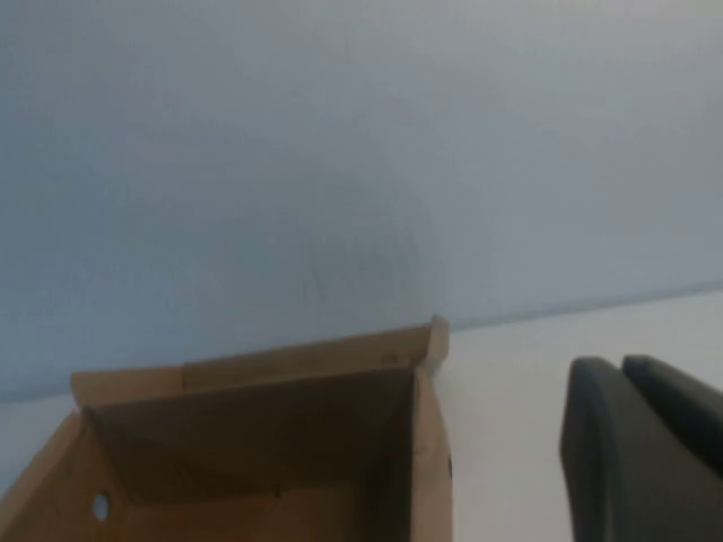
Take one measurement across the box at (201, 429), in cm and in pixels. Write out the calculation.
True size: about 33.9 cm
Edges: (58, 429), (444, 429)
Size in pixels = 444 - 58 = 386 px
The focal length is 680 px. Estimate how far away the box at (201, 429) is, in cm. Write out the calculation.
Depth = focal length * true size / size in pixels = 680 * 33.9 / 386 = 59.7 cm
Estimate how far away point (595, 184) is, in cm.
72.0
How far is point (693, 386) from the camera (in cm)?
10.4
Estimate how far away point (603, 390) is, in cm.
10.1
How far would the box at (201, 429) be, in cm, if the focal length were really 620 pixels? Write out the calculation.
Depth = focal length * true size / size in pixels = 620 * 33.9 / 386 = 54.5 cm
